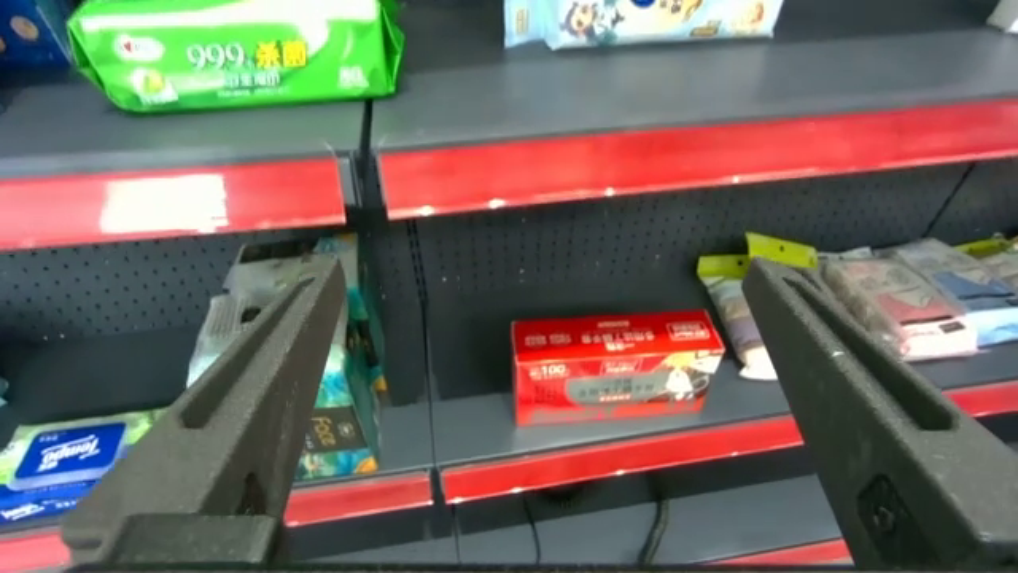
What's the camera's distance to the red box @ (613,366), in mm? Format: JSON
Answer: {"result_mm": 590}
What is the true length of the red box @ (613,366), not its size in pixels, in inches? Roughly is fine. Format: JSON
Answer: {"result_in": 9}
